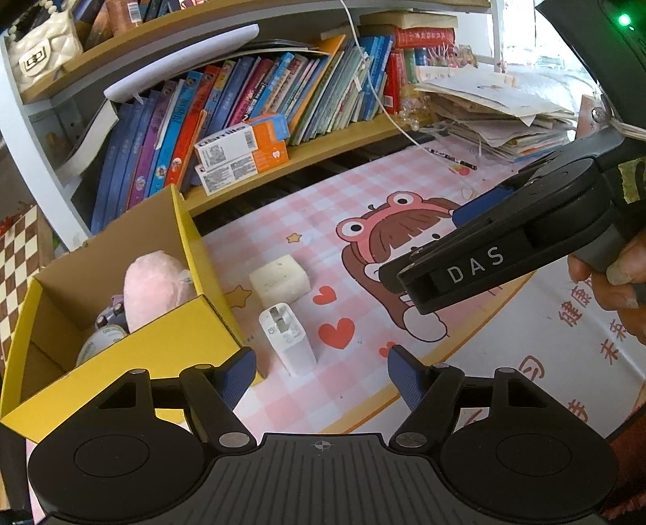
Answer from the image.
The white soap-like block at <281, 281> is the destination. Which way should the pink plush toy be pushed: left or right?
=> right
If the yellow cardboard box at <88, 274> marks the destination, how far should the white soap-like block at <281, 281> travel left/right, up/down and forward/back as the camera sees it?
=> left by 25.6 centimeters, up by 0.9 centimeters and forward by 0.2 centimeters
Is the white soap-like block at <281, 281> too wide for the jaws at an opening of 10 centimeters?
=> no
